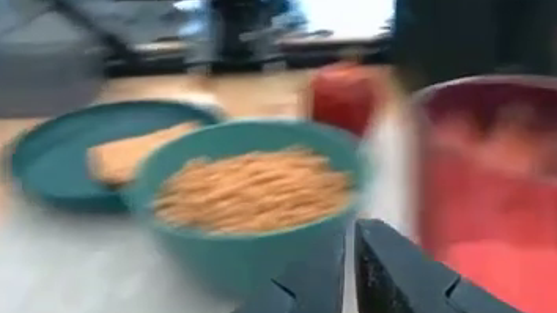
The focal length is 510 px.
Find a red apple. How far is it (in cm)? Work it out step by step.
Location: (345, 85)
Edge pixels: (310, 83), (376, 106)
Apparent span = sqrt((376 - 310)**2 + (106 - 83)**2) = 70 px
Actual span ~ 6.4 cm
Distance from the camera = focal length * actual span / apparent span = 510 * 6.4 / 70 = 46.6 cm
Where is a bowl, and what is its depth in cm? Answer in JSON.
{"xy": [236, 260], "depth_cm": 27.3}
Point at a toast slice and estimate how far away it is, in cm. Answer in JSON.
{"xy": [114, 158], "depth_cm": 45.6}
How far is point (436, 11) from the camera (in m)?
0.52
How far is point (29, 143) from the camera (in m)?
0.48
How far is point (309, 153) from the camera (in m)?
0.38
